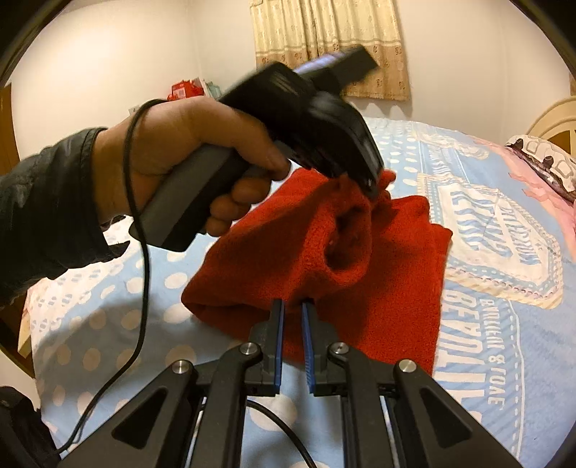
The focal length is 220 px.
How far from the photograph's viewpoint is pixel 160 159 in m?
0.101

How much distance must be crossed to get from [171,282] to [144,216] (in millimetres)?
142

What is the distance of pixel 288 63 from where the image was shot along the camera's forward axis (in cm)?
160.2

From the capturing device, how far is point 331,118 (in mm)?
103

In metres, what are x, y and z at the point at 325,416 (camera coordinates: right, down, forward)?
(0.023, 0.110, 0.114)

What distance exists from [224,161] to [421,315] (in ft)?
0.557

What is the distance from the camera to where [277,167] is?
0.126 metres

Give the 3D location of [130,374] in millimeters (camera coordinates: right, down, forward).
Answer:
(-147, 116, 140)

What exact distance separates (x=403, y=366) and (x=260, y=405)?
0.354ft

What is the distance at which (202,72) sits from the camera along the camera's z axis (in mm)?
2006

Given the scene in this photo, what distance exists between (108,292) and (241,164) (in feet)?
0.868

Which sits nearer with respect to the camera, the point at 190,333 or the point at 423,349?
the point at 423,349

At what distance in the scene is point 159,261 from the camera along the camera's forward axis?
0.854 ft

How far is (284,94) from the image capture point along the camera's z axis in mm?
96

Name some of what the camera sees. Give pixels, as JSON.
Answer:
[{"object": "thin black cable", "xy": [144, 252]}]

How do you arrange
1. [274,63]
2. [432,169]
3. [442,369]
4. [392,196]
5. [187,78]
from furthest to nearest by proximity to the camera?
[187,78]
[432,169]
[392,196]
[442,369]
[274,63]

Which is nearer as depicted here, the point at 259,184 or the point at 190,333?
the point at 259,184

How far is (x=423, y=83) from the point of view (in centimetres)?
124.9
